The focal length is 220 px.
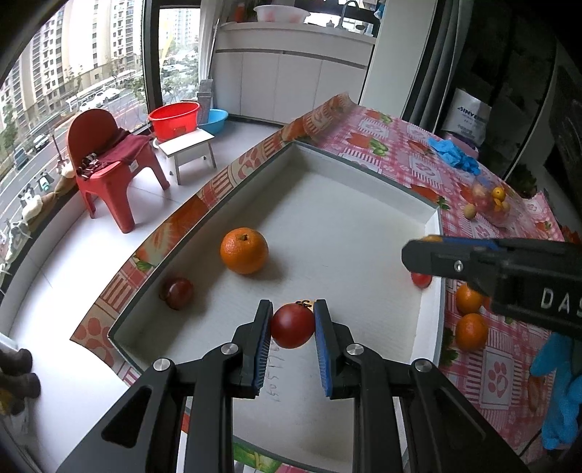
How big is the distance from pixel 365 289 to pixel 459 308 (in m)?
0.117

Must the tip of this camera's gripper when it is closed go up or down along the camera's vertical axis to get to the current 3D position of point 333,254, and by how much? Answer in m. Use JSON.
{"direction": "up", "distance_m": 0.029}

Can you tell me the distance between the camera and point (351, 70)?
1036mm

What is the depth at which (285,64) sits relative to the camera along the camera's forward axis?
113.2 cm

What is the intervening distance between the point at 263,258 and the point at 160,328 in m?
0.100

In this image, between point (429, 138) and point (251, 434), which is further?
point (429, 138)

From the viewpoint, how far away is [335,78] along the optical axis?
43.83 inches

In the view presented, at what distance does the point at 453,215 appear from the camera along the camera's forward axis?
0.297 metres

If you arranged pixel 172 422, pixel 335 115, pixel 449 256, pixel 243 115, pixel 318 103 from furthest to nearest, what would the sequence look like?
1. pixel 243 115
2. pixel 318 103
3. pixel 335 115
4. pixel 449 256
5. pixel 172 422

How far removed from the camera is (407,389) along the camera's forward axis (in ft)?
0.200

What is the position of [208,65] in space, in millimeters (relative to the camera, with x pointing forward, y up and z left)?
(1159, 1358, 631)

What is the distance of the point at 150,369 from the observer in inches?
2.42

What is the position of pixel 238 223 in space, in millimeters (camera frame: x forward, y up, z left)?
(214, 24, 53)

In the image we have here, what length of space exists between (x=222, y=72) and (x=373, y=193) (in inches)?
68.45

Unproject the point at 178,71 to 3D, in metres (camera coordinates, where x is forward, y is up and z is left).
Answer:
(1.184, 1.411, 0.909)

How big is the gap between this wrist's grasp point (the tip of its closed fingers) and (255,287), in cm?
5.7

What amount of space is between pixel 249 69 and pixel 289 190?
158.1 centimetres

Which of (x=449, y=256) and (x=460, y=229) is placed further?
(x=460, y=229)

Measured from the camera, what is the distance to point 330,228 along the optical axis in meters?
0.231

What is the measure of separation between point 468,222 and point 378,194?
7.52 inches

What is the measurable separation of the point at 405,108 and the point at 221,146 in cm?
121.3

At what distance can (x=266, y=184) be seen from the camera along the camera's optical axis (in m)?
0.251

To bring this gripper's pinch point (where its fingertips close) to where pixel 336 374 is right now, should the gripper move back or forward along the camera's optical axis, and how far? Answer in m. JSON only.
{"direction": "back", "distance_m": 0.060}

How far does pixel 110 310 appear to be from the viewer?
0.415ft

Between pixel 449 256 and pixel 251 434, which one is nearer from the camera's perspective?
pixel 449 256

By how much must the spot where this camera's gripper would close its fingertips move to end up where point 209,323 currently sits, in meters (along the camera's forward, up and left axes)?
(0.023, -0.021, 0.062)

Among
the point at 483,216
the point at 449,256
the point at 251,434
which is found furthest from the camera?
the point at 483,216
